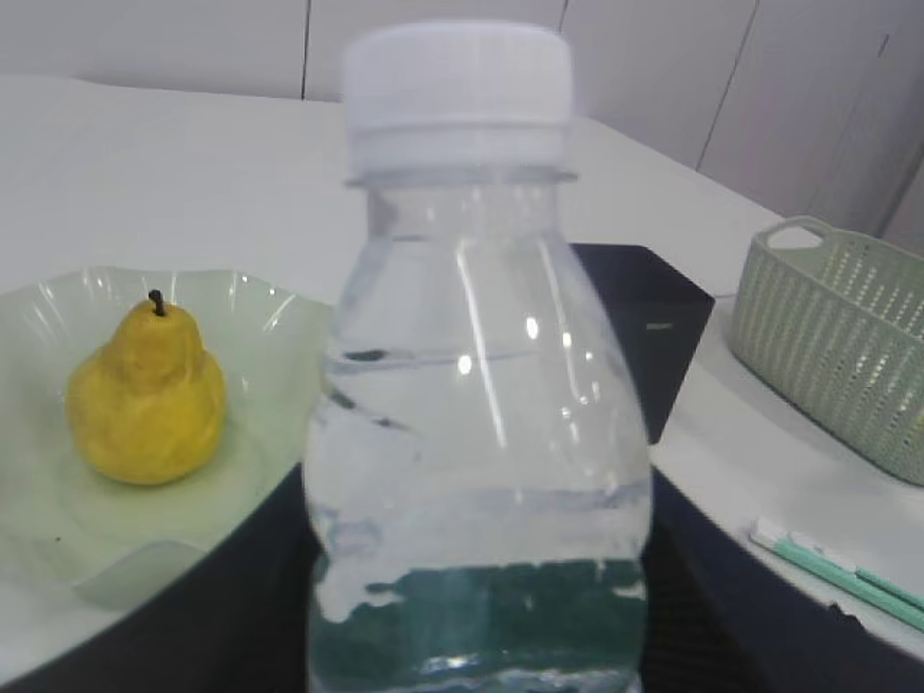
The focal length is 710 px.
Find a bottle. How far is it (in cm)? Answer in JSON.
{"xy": [480, 475], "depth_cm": 9.0}
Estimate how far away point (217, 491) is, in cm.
33.9
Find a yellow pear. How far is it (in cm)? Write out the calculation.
Pixel: (146, 397)
Opposite edges: (98, 351), (212, 456)
Apparent span = sqrt((212 - 98)^2 + (456 - 351)^2) = 155 px
Physical span: about 6.8 cm
Depth = focal length * physical span / apparent span = 710 * 6.8 / 155 = 31.1 cm
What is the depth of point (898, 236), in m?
1.610
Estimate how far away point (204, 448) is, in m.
0.326
